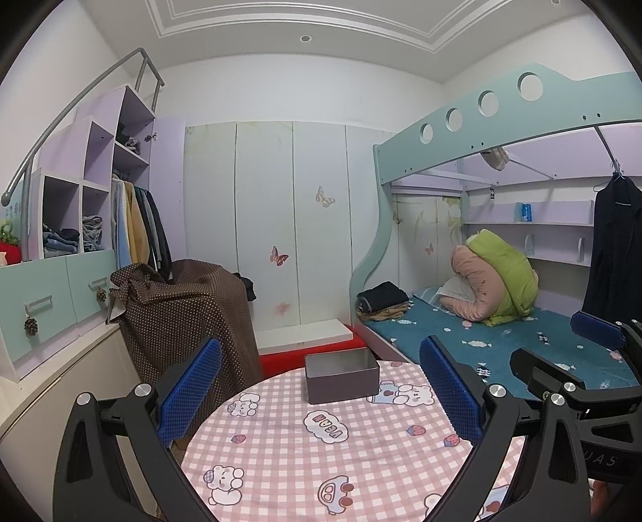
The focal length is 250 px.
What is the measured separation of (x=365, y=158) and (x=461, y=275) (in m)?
1.134

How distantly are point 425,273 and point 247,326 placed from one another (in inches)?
60.46

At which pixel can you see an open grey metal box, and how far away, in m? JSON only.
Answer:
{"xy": [342, 378], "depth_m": 0.440}

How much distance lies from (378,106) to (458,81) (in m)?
1.032

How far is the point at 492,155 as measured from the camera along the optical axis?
838 millimetres

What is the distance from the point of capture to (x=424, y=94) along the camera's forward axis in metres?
1.899

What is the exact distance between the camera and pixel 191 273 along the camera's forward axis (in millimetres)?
1287

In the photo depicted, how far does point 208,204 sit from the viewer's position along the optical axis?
1514mm

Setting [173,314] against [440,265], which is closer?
[173,314]

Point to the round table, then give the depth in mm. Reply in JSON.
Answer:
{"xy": [281, 454], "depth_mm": 311}

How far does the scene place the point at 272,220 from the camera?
164.8 centimetres

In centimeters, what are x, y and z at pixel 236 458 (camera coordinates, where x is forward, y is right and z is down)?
(29.4, -13.6, 30.2)

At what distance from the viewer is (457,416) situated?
0.069 meters

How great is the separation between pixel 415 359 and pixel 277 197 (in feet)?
4.328

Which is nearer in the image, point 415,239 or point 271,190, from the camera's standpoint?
point 271,190

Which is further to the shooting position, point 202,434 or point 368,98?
point 368,98

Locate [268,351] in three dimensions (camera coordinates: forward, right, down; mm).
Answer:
(1423, -320, 499)

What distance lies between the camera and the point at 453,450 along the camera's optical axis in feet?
0.873

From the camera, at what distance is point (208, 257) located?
1.556 meters
